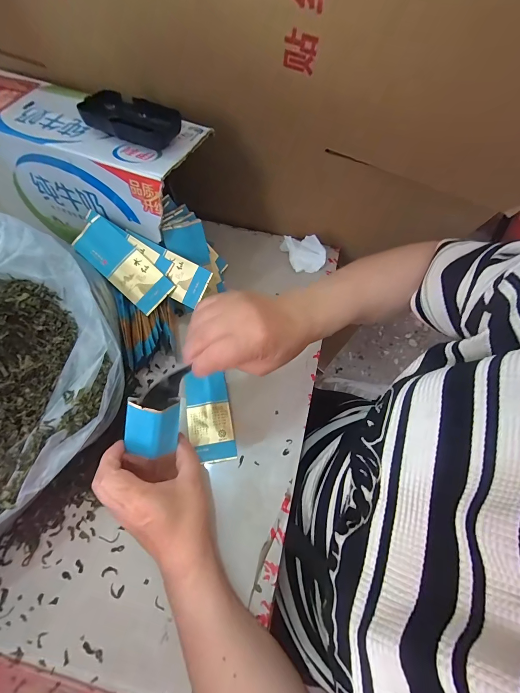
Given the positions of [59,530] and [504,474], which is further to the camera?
[59,530]

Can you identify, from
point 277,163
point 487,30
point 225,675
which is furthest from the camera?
point 277,163

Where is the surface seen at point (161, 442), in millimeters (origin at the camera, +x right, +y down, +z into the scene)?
(-96, 92, 294)

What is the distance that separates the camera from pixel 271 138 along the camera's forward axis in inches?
19.47

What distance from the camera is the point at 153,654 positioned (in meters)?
0.283

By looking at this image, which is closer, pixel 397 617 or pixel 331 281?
pixel 397 617

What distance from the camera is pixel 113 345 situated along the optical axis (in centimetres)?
31.6

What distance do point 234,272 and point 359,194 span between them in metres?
0.293

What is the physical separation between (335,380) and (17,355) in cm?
59.8

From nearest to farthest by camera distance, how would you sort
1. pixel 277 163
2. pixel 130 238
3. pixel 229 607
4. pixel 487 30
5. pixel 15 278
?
pixel 487 30 → pixel 229 607 → pixel 15 278 → pixel 130 238 → pixel 277 163

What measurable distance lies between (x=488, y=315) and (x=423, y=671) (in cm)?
24.1

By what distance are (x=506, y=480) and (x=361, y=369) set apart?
0.983 meters

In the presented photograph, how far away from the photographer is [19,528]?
31.8 cm

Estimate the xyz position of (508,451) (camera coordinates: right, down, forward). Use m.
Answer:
(0.164, 0.069, 0.217)

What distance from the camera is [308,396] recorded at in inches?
16.30

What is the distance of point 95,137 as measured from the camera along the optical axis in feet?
1.098

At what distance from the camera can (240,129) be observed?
0.486 m

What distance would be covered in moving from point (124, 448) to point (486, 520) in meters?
0.285

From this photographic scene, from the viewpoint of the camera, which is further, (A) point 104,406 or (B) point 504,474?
(A) point 104,406

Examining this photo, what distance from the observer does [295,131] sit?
0.470m

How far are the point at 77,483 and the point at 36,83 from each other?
0.514m

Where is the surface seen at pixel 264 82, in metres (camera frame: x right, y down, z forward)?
(0.005, -0.339, 0.388)

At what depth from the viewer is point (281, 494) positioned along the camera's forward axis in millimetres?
354
